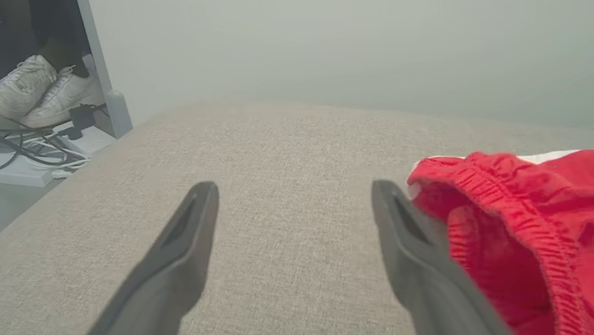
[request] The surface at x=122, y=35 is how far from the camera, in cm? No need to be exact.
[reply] about 75 cm
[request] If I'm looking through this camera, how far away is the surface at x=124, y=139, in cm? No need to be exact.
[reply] about 43 cm
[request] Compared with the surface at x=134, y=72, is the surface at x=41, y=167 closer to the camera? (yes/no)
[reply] no
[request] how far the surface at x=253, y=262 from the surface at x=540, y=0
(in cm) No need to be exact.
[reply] about 60 cm
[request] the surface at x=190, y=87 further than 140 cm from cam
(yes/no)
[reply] no
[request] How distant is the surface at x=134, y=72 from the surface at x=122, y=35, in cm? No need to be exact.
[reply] about 8 cm
